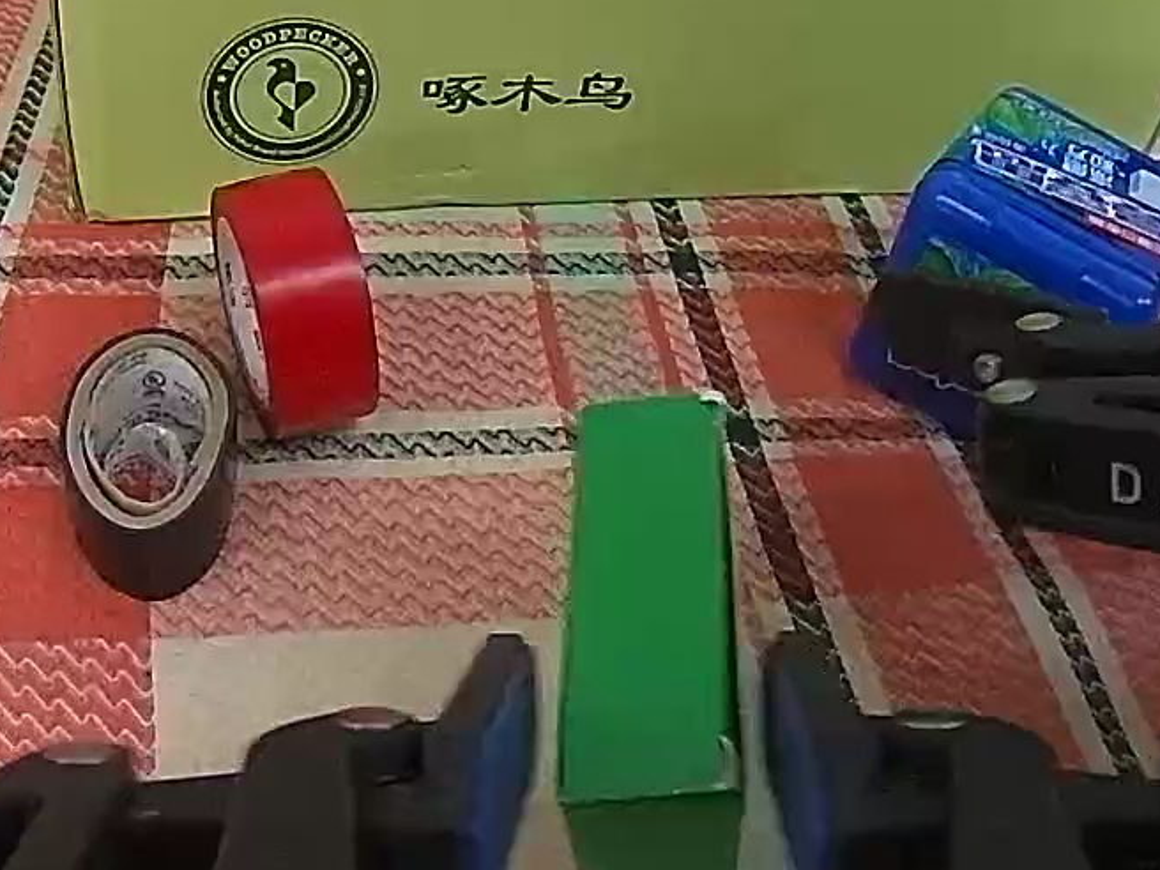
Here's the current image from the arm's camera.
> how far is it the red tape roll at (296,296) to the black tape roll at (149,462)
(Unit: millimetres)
I get 37 mm.
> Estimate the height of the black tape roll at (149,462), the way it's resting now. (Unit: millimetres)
It's 18 mm tall.
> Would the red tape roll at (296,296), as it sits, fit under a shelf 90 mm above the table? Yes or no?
Yes
